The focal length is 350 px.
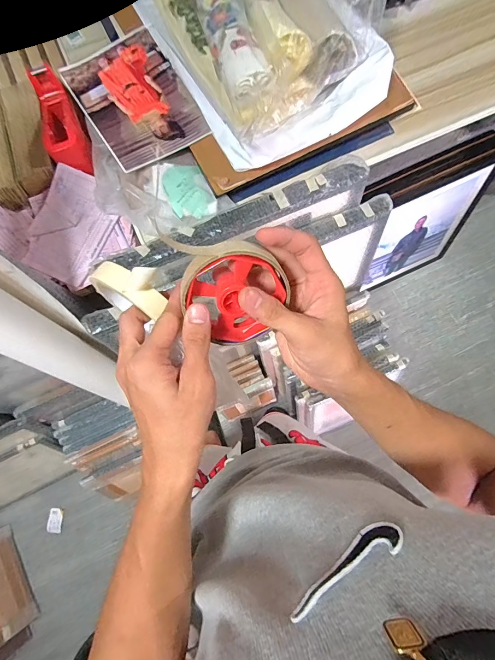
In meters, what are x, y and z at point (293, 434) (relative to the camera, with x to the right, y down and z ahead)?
(0.080, 0.180, 0.608)

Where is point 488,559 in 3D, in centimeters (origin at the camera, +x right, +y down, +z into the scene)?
(11.9, 11.3, 17.3)

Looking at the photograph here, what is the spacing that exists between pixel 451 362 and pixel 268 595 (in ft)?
4.76

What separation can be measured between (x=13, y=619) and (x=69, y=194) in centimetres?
143.6

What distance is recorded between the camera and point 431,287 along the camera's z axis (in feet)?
4.78

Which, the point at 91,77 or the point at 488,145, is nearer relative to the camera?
the point at 91,77

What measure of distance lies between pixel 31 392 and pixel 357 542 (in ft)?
3.52

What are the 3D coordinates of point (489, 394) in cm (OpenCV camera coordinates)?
(96.5, 25.8, 140.2)

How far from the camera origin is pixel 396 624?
158 mm

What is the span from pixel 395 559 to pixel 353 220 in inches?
25.92

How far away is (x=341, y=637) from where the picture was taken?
0.17 meters

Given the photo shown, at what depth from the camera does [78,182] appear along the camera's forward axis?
68.8 cm

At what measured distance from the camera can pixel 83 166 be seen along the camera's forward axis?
67.1cm

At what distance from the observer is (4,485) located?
1.25 metres

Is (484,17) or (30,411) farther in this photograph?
(30,411)

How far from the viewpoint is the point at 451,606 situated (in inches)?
6.26

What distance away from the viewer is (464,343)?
1433 mm

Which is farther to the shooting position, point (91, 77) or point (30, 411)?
point (30, 411)

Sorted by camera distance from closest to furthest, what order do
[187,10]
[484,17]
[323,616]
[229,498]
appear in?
[323,616], [229,498], [187,10], [484,17]

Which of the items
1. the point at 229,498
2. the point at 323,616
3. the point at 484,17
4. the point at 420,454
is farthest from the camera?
the point at 484,17

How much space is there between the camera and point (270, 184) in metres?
0.68

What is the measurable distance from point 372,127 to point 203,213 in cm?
37.0

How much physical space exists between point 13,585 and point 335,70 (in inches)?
70.31
